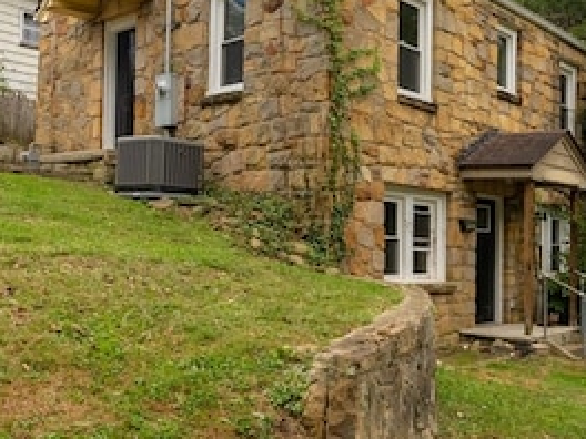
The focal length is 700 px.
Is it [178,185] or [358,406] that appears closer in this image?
[358,406]

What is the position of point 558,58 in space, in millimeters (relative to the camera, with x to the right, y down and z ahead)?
(5073, -3093, 12578)

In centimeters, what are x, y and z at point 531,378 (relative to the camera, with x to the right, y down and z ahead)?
(290, 193, 810)

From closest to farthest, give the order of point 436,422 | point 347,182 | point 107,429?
point 107,429
point 436,422
point 347,182

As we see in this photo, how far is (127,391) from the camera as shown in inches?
154

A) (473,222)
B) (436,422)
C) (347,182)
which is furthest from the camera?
(473,222)

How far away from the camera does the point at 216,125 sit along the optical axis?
10013mm

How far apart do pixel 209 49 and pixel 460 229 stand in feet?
14.7

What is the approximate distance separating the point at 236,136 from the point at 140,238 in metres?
2.74

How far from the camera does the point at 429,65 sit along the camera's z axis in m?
9.81

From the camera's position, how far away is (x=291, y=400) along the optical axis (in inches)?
153

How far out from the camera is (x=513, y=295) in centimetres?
1135

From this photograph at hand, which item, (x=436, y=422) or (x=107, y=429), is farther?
(x=436, y=422)

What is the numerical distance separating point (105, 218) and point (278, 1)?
3.54 m

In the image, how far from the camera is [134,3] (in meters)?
11.4

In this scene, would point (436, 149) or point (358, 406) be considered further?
point (436, 149)

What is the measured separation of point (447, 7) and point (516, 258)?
4.28 metres

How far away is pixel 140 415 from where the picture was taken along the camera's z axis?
3.70 meters

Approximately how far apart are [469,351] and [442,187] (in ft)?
7.89

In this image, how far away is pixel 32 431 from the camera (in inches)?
136

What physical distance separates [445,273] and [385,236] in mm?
1305

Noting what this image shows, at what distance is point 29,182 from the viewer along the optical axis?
9681mm

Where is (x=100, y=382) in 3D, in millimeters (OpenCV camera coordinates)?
(-984, 865, 3982)
